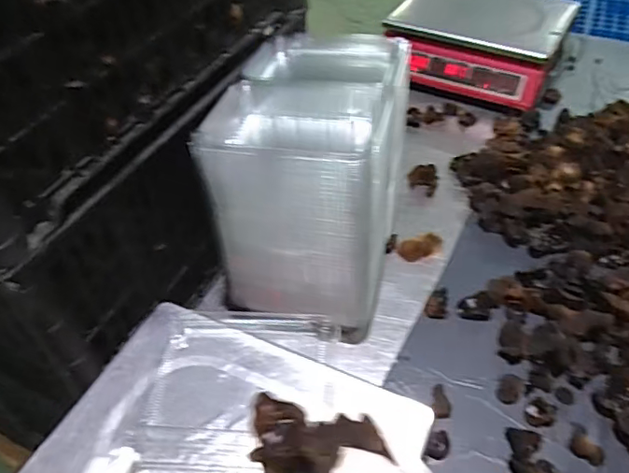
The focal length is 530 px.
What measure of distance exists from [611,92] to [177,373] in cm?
86.2

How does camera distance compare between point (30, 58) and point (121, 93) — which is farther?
point (121, 93)

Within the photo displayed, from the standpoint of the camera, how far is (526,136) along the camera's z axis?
836 mm

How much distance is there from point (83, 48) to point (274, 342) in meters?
0.307

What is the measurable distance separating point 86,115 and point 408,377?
0.422 metres

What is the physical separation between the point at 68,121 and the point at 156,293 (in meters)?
0.251

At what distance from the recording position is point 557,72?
3.251 ft

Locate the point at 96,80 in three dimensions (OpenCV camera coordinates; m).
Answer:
(-0.192, -0.137, 0.468)

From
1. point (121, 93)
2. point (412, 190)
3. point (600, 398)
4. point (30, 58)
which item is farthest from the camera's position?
point (412, 190)

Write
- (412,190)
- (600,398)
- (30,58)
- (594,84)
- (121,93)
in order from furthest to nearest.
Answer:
(594,84) → (412,190) → (600,398) → (121,93) → (30,58)

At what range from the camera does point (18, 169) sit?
1.390 feet

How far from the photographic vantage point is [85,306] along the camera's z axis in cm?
53.1

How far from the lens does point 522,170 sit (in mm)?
759

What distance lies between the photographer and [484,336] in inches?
24.46

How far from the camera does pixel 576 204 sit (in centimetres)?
70.4

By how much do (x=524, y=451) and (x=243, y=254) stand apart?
34.4cm

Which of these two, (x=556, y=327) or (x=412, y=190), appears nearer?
(x=556, y=327)

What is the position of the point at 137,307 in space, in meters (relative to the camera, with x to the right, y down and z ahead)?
(-0.204, 0.081, 0.612)

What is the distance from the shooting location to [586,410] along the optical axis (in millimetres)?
556

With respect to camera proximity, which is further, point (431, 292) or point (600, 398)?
point (431, 292)

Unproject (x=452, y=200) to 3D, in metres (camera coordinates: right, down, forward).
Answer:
(0.201, -0.052, 0.776)

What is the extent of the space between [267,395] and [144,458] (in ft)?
0.629

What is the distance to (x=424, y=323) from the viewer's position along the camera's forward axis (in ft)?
2.097
